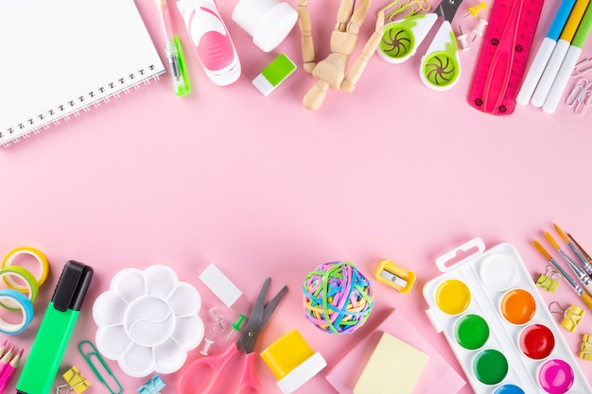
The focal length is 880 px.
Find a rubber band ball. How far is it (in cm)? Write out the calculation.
Pixel: (338, 298)
Edges: (319, 265), (356, 329)
Size in the image = √((356 − 319)² + (329 − 265)²) = 74 px
Physical size ≈ 5.1 cm
Depth = focal length × physical size / size in the image = 880 × 5.1 / 74 = 60.6 cm
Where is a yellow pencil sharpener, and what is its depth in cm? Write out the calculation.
Pixel: (394, 276)
Edges: (378, 267), (412, 285)
Size in the image = √((412 − 378)² + (285 − 267)²) = 38 px
Physical size ≈ 2.9 cm
Depth = focal length × physical size / size in the image = 880 × 2.9 / 38 = 67.2 cm
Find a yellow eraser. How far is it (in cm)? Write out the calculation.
Pixel: (287, 353)
Edges: (269, 367), (304, 340)
Size in the image = √((304 − 269)² + (367 − 340)²) = 44 px
Physical size ≈ 3.2 cm
Depth = focal length × physical size / size in the image = 880 × 3.2 / 44 = 64.0 cm
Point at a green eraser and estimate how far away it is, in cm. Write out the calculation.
Pixel: (274, 75)
Edges: (258, 89), (289, 59)
Size in the image = √((289 − 258)² + (89 − 59)²) = 43 px
Physical size ≈ 3.2 cm
Depth = focal length × physical size / size in the image = 880 × 3.2 / 43 = 65.5 cm
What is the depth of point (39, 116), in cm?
65.0
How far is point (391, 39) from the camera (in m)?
0.670
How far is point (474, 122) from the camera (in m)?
0.675
